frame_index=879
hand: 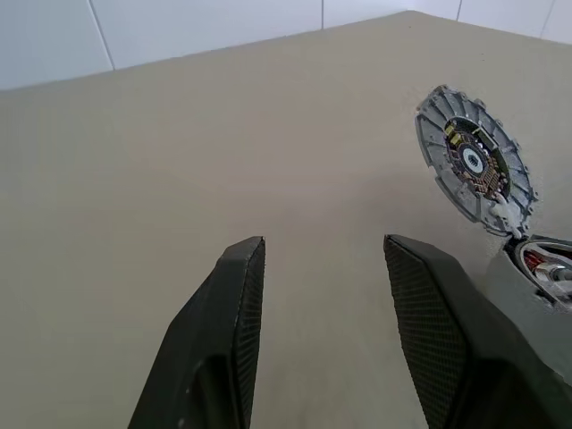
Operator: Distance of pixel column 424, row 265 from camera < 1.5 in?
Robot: No
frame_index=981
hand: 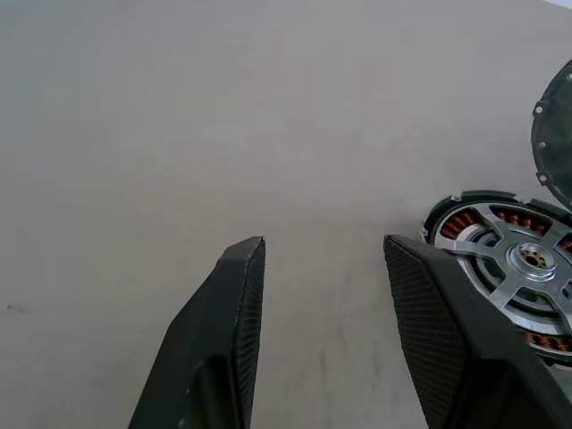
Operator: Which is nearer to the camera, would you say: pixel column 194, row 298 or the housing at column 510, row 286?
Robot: Pixel column 194, row 298
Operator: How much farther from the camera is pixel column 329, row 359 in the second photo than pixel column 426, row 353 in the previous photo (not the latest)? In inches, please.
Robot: 3.2 in
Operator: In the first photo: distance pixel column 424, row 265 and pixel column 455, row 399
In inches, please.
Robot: 1.0 in
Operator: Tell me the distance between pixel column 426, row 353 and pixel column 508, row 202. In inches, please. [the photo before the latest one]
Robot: 5.8 in
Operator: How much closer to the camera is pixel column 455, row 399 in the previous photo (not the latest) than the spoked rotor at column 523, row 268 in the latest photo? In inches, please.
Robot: 4.5 in
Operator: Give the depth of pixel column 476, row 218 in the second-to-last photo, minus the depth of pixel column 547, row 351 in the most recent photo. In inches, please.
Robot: 1.2 in
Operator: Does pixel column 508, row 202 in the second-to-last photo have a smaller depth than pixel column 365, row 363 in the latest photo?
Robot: No
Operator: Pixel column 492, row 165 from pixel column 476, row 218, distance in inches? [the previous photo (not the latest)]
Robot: 1.3 in
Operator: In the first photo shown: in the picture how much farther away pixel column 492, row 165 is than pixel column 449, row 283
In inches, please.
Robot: 4.9 in
